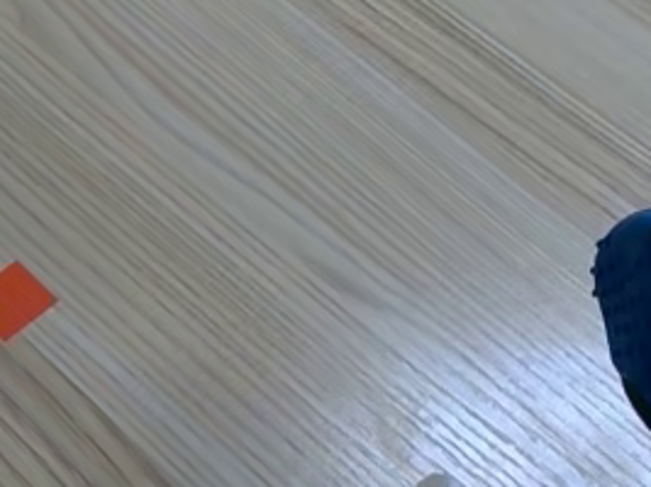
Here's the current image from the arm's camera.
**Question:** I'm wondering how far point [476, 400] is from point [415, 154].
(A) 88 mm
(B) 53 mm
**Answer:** (A)

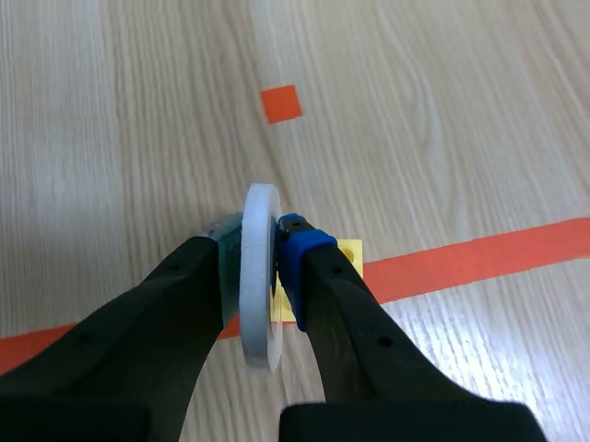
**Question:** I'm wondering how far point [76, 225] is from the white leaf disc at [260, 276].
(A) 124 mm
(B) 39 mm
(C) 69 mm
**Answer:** (A)

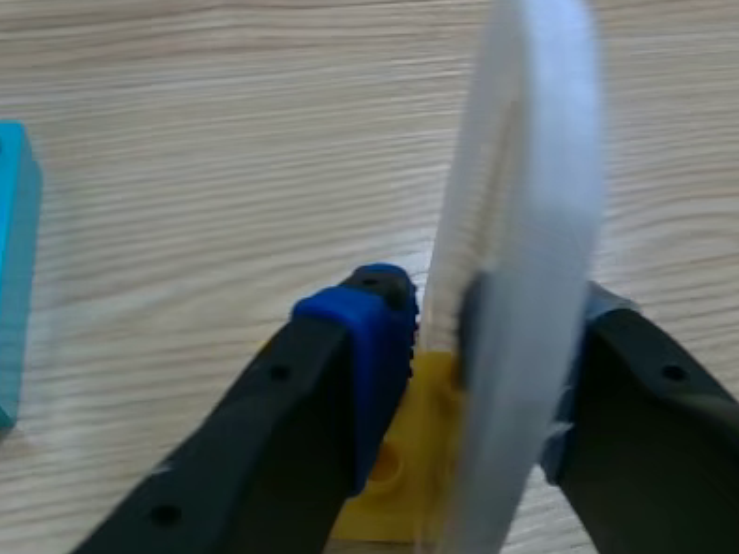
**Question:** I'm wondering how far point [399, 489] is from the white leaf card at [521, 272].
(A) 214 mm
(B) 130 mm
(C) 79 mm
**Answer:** (C)

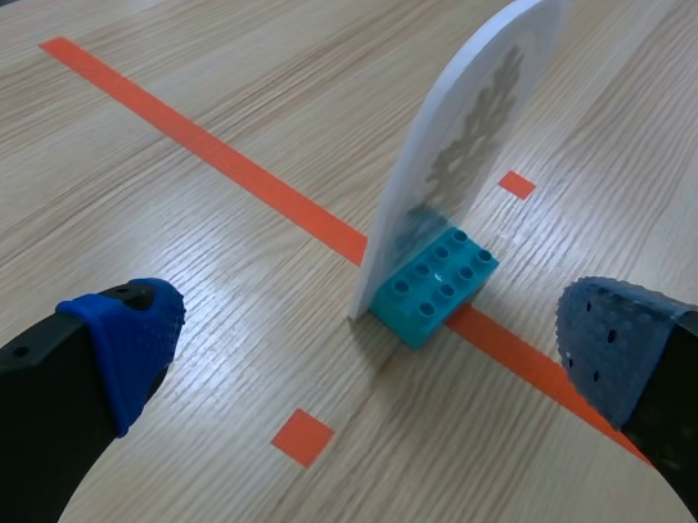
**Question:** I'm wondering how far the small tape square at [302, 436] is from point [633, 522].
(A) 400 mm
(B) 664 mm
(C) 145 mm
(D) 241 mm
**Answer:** (C)

